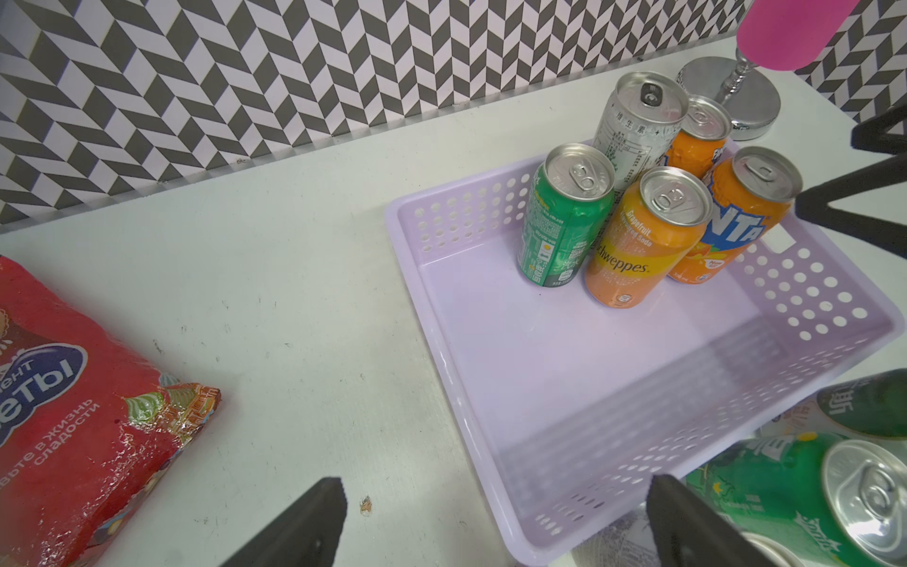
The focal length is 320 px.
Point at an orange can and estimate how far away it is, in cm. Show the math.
Position in the image: (656, 225)
Opposite edges: (617, 210), (674, 264)
Span in the image = √((674 - 617)² + (264 - 210)²) = 79 px
True span ≈ 6.0 cm
Depth = focal length × true span / span in the image = 320 × 6.0 / 79 = 24.3 cm
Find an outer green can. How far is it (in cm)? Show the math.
Position in the image: (571, 199)
Opposite edges: (530, 198), (597, 232)
Span in the image = √((597 - 530)² + (232 - 198)²) = 75 px
True span ≈ 6.0 cm
Depth = focal length × true span / span in the image = 320 × 6.0 / 75 = 25.6 cm
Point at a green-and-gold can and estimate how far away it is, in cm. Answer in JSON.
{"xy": [808, 489], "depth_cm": 16.9}
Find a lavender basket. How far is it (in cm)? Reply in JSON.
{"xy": [596, 396], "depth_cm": 28.9}
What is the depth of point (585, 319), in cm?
32.0
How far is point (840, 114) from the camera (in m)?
0.491
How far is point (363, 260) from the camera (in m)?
0.339
